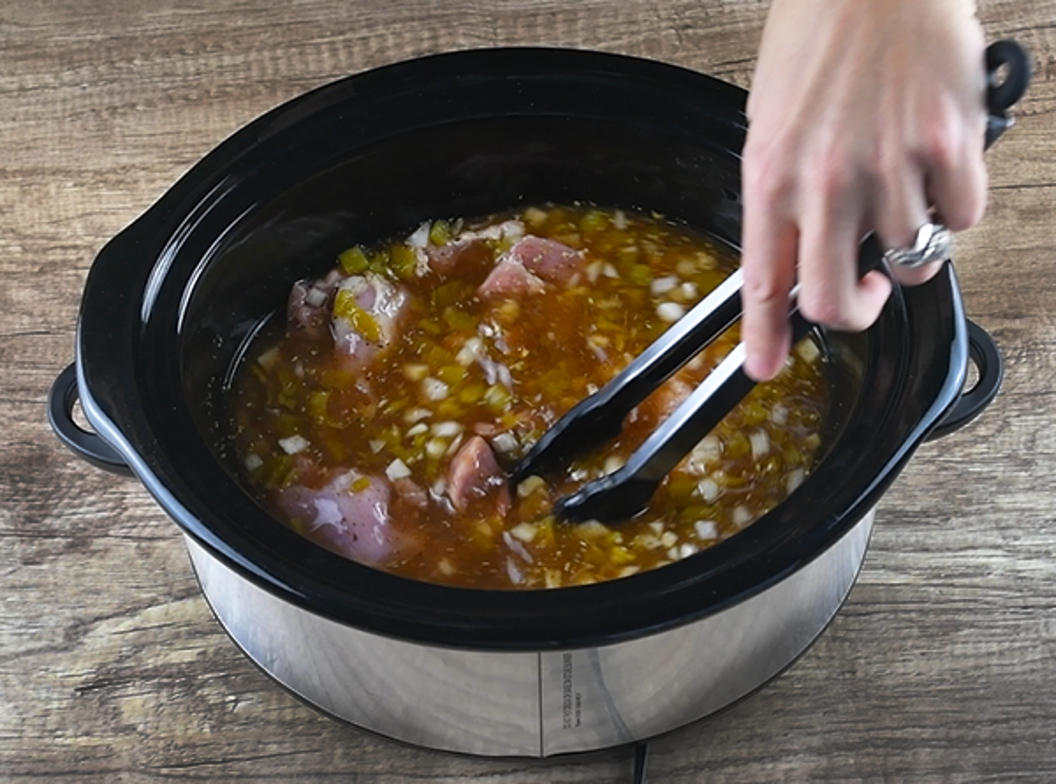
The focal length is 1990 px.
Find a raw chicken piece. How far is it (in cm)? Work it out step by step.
Location: (351, 518)
Edges: (280, 490), (419, 548)
Apparent size = √((419 - 280)² + (548 - 490)²) = 151 px
Actual size ≈ 5.7 cm
Depth = focal length × actual size / apparent size = 1990 × 5.7 / 151 = 75.1 cm
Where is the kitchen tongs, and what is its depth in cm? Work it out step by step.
Location: (690, 344)
Edges: (557, 502), (1028, 62)
Apparent size = √((1028 - 557)² + (502 - 62)²) = 645 px
Actual size ≈ 23.2 cm
Depth = focal length × actual size / apparent size = 1990 × 23.2 / 645 = 71.6 cm
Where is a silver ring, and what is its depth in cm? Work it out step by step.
Location: (924, 247)
Edges: (887, 261), (953, 235)
Apparent size = √((953 - 887)² + (261 - 235)²) = 71 px
Actual size ≈ 2.1 cm
Depth = focal length × actual size / apparent size = 1990 × 2.1 / 71 = 58.9 cm
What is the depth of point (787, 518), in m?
0.66
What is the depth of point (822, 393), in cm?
79.9
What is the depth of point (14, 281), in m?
0.90
